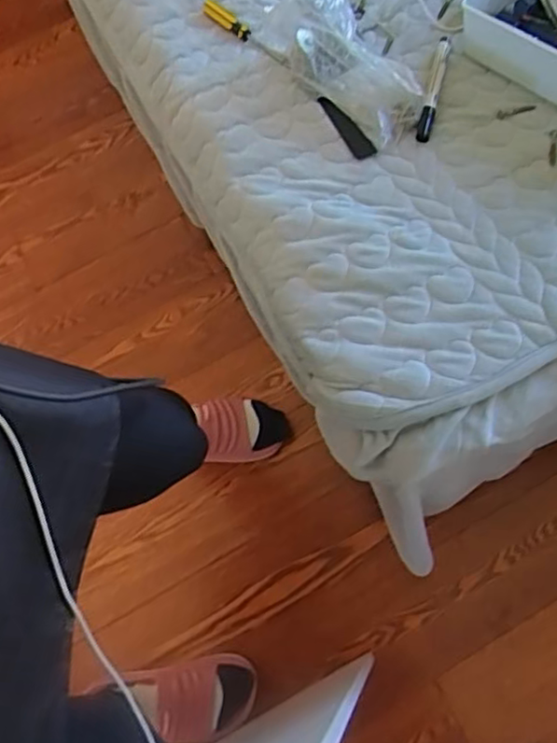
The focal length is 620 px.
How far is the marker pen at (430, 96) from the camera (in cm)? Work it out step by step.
Opposite edges: (445, 36), (421, 143)
Real size across the line of sight ≈ 11.7 cm
Apparent size = √((445 − 421)² + (143 − 36)²) = 110 px
Distance from the camera = focal length × real size / apparent size = 620 × 11.7 / 110 = 65.9 cm
